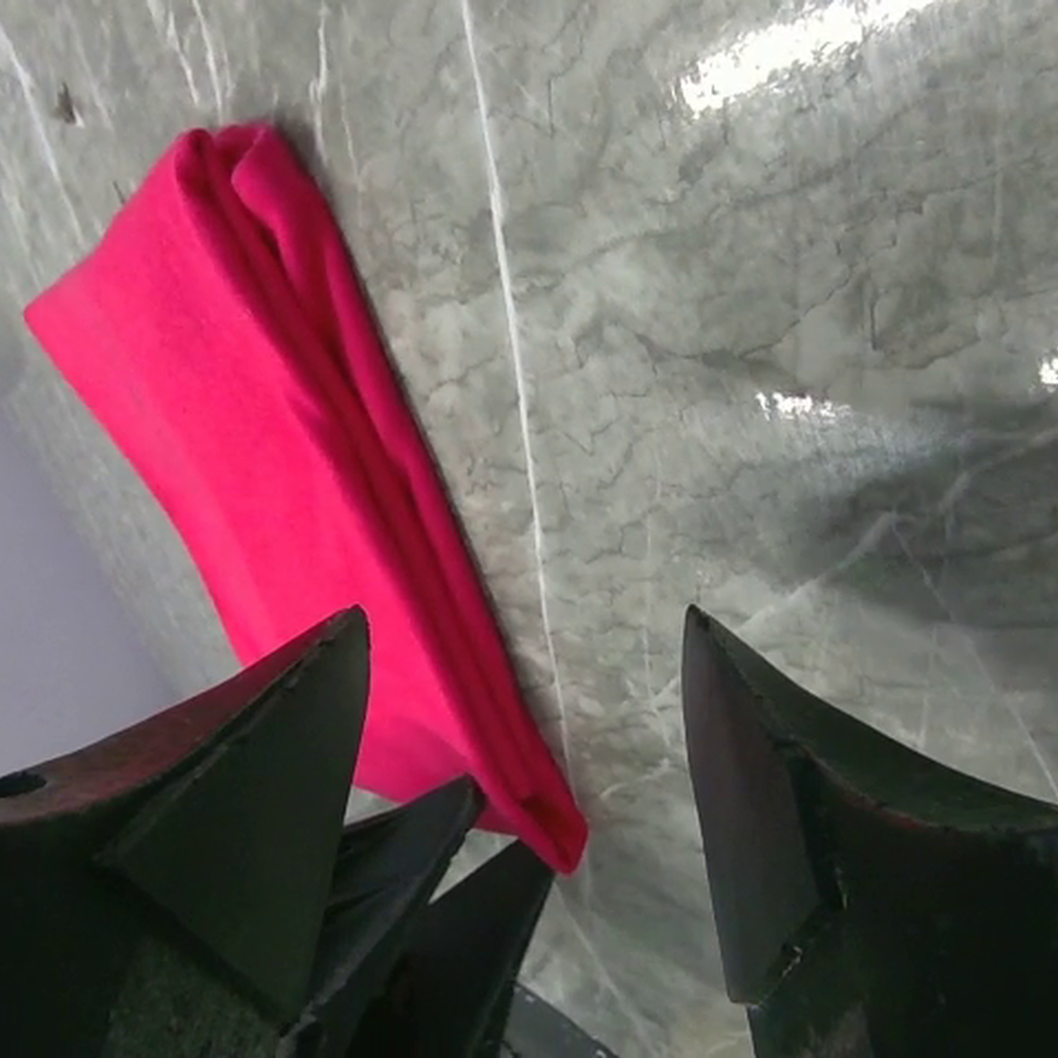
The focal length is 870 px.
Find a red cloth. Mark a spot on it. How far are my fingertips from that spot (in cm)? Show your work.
Where the fingertips would meet: pixel (522, 632), depth ≈ 14.9 cm
Red cloth: pixel (214, 336), depth ≈ 23.5 cm
Ahead = object depth − fingertip depth = 23.5 − 14.9 = 8.6 cm
Right of the fingertips ≈ -8.7 cm
Down from the fingertips ≈ -7.0 cm
Straight-line distance = √(ahead² + right² + down²) = √(8.6² + (-8.7)² + (-7.0)²) = 14.1 cm
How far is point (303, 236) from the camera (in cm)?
20.2
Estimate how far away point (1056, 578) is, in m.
0.119
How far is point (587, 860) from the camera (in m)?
0.284
